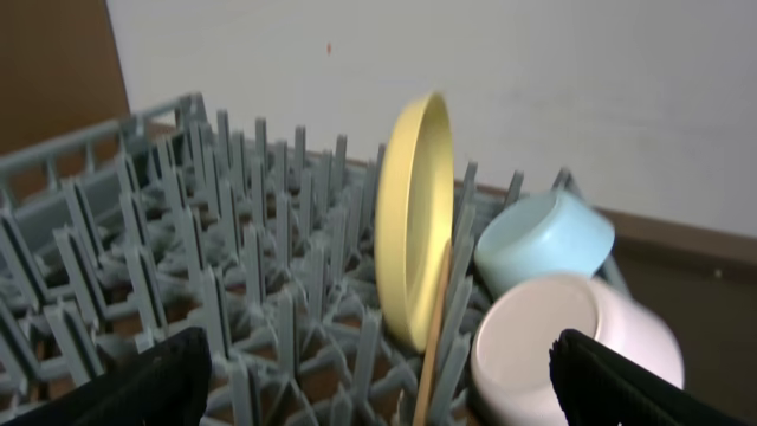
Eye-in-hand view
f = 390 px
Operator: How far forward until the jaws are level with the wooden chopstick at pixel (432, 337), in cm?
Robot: 13.5 cm
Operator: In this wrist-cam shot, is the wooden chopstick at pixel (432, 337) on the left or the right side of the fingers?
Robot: right
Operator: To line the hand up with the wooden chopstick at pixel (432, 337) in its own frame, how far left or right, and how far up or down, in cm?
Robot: right 3.7 cm, then down 12.6 cm
